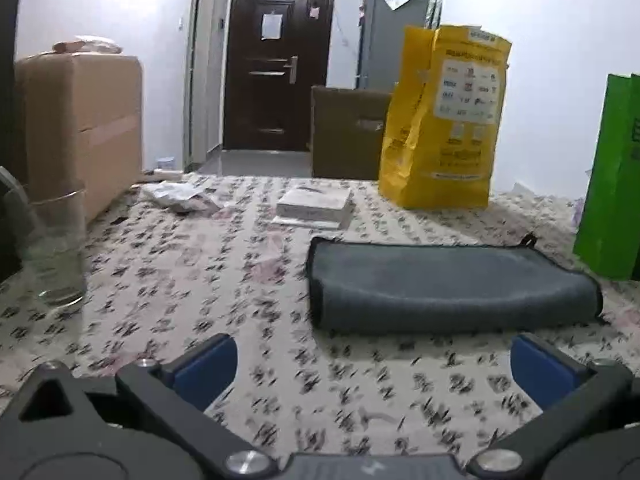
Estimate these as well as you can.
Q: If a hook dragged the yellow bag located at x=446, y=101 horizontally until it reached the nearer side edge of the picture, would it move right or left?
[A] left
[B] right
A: B
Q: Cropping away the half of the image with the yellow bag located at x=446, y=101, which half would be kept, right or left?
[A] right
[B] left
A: B
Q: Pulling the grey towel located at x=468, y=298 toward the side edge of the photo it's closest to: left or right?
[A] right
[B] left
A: A
